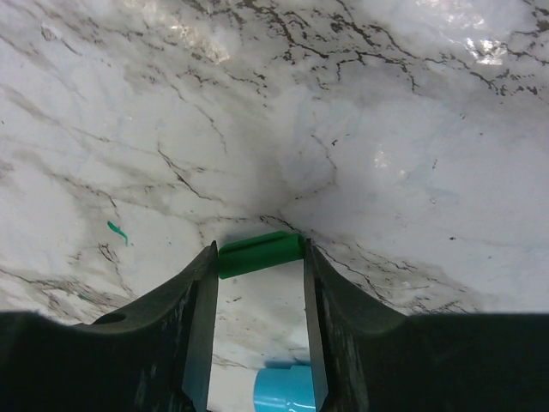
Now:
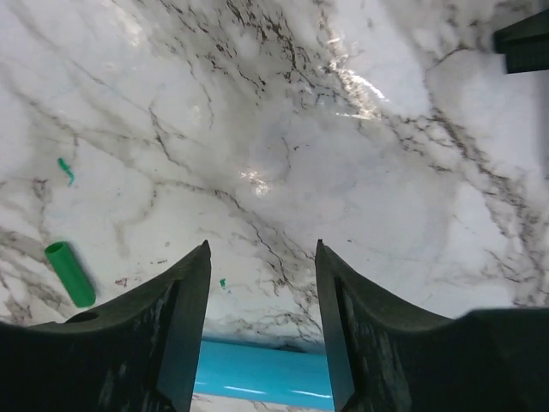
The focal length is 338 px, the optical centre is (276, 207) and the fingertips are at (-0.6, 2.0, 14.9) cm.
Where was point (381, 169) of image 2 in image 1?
[468, 133]
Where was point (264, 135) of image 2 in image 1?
[289, 139]
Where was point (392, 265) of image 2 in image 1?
[533, 257]
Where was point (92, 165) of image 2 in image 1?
[135, 221]
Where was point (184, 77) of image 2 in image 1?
[176, 105]
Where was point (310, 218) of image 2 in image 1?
[385, 222]
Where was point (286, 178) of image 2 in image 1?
[335, 183]
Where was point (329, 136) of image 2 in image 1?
[374, 112]
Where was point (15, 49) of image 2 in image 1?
[33, 136]
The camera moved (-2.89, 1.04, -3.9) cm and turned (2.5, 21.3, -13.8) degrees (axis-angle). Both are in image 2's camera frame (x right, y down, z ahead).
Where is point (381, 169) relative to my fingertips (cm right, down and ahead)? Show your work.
Match in image 1: (468, 133)
Lens distortion: small
With the camera's turn undone = (468, 133) rotated by (-2.5, -21.3, 13.8) degrees = (334, 184)
Parallax in x = 334 - 381 = -47 px
Pixels from centre = 334 - 276 = 58 px
Depth = (focal length · move right - pixels from centre · move ahead) / parallax = (338 · (-2.89) - 58 · (-3.9)) / (-47) = (-976.82 - (-226.2)) / (-47) = -750.62 / (-47) = 16.0 cm
Right of the camera = (x - centre x) · depth / focal length = (381 - 276) · 16.0 / 338 = 5.0 cm
Down from the camera = (y - centre y) · depth / focal length = (169 - 207) · 16.0 / 338 = -1.8 cm
From the fingertips = (right, down, depth) - fingertips = (5.0, -1.8, 16.0) - (-0.6, 2.0, 14.9) = (5.6, -3.8, 1.1) cm
Would closing now pinch that exact spot? no
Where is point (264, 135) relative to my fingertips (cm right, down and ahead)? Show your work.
Match in image 1: (289, 139)
Lens distortion: small
With the camera's turn undone = (289, 139) rotated by (-2.5, -21.3, 13.8) degrees = (176, 141)
Parallax in x = 176 - 264 = -88 px
Pixels from centre = 176 - 276 = -100 px
Depth = (focal length · move right - pixels from centre · move ahead) / parallax = (338 · (-2.89) - (-100) · (-3.9)) / (-88) = (-976.82 - 390) / (-88) = -1366.82 / (-88) = 15.5 cm
Right of the camera = (x - centre x) · depth / focal length = (264 - 276) · 15.5 / 338 = -0.6 cm
Down from the camera = (y - centre y) · depth / focal length = (135 - 207) · 15.5 / 338 = -3.3 cm
From the fingertips = (right, down, depth) - fingertips = (-0.6, -3.3, 15.5) - (-0.6, 2.0, 14.9) = (0.0, -5.3, 0.6) cm
Would closing now pinch that exact spot? no
